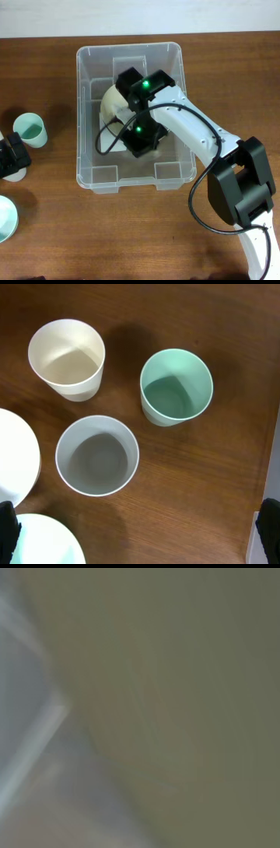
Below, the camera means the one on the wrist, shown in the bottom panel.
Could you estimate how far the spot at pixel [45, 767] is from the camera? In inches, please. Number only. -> 7.1
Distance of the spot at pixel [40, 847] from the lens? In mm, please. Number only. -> 196
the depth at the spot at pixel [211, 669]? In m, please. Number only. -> 0.142
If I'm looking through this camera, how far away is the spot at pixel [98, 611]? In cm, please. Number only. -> 14.9
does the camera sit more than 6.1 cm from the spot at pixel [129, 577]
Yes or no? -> Yes
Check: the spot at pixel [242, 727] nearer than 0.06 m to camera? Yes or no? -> No
